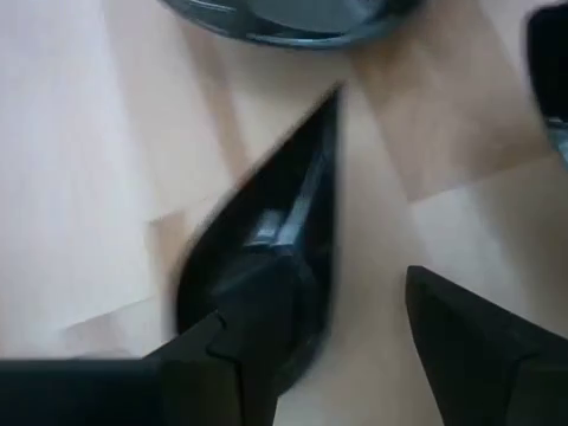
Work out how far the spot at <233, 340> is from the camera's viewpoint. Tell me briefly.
I'd say 6.5 cm.

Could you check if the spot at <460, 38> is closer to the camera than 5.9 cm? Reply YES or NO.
NO

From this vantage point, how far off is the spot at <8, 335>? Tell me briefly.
The spot at <8, 335> sits about 16.5 cm away.

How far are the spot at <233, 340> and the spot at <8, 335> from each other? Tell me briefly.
Estimated: 14.7 cm.

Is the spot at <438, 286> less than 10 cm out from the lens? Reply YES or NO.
YES

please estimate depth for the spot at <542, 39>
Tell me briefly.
The camera is 8.3 cm from the spot at <542, 39>.

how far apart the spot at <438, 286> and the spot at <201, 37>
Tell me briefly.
Around 13.1 cm.

